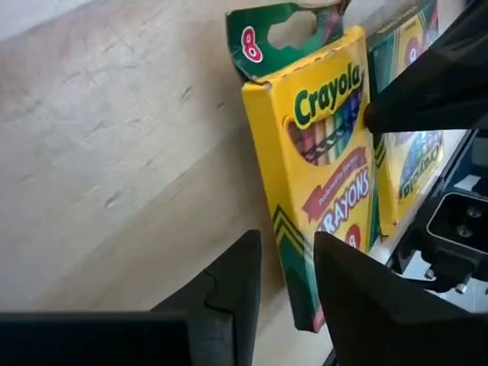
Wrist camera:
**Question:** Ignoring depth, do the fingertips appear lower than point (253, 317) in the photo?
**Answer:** no

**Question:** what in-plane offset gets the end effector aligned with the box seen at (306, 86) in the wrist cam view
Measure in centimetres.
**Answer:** 0.6 centimeters to the right; 4.9 centimeters up

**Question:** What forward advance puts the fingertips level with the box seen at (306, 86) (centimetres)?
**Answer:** 1.6 centimeters

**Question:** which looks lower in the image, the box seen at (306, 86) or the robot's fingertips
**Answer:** the robot's fingertips

